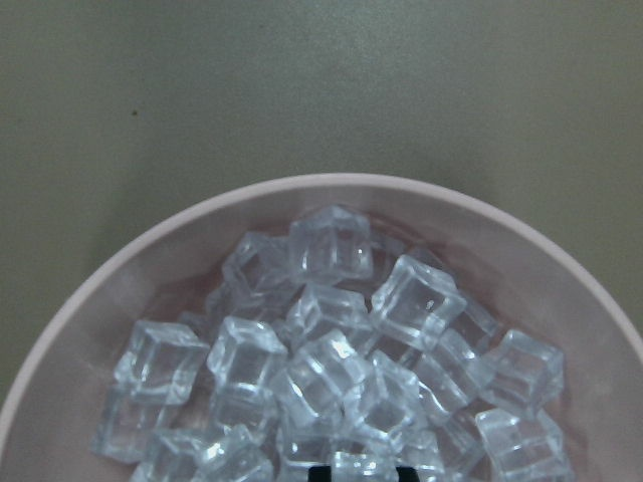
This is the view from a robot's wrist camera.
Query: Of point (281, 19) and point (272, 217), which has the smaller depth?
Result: point (272, 217)
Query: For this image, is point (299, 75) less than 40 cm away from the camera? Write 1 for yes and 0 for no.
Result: 1
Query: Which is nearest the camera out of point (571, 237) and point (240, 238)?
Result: point (240, 238)
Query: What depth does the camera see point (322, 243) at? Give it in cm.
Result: approximately 16.0 cm
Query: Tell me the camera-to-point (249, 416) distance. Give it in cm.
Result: approximately 16.8 cm
